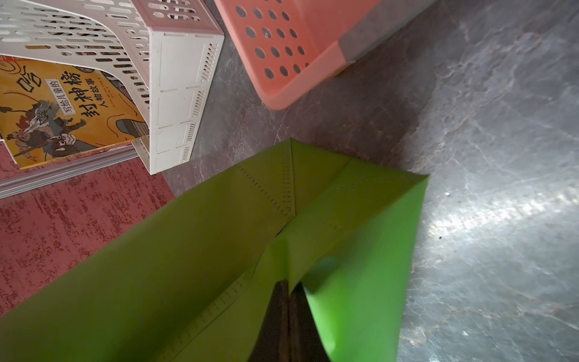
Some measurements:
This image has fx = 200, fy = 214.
Query: Say the depth of pixel (304, 115). No need to be exact.
Result: around 23 centimeters
Query: So how far is pixel (55, 128) from pixel (503, 317)? No need to be exact.
Result: around 54 centimeters
Query: How much distance separates the camera from pixel (368, 39)? No need to be exact.
Result: around 9 centimeters
Query: Work out how far pixel (55, 128) is from the camera's viewpoint. No need to be exact.
Result: around 28 centimeters
Query: If you measured straight from pixel (304, 115) to pixel (58, 195) with a ruler, what would you get? No need to be exact.
Result: around 82 centimeters
